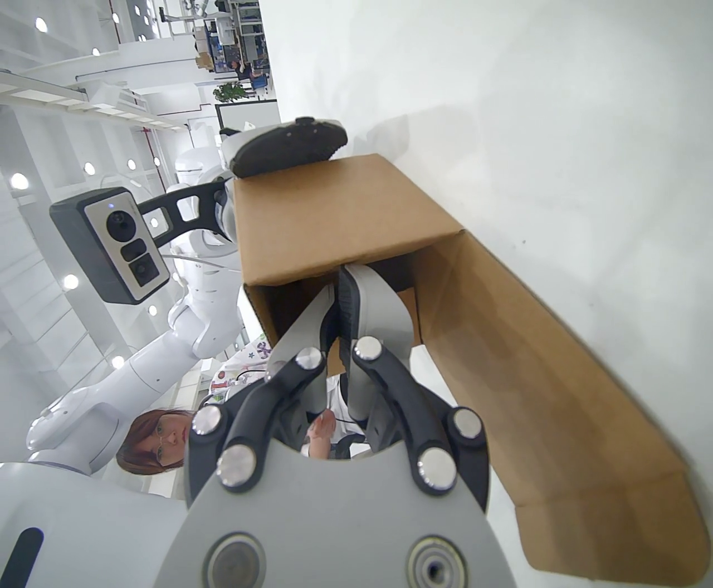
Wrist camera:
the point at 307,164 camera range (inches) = 5.6
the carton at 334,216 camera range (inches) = 4.3
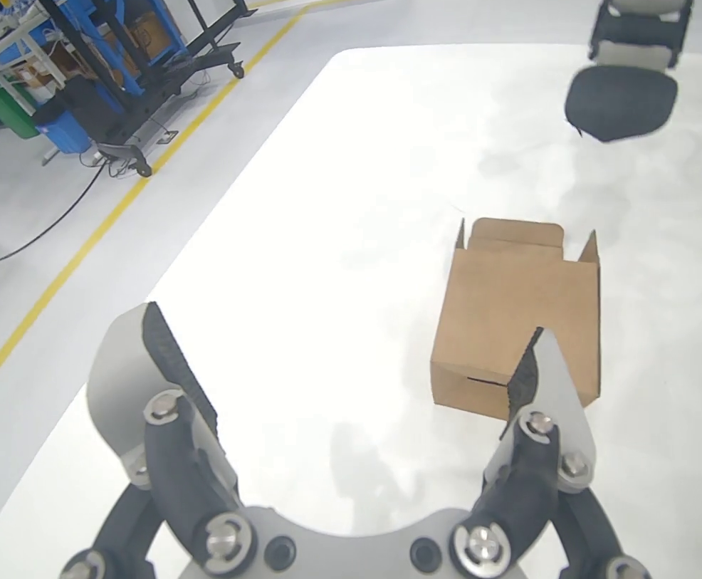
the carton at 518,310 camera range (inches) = 7.2
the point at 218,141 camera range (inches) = 74.0
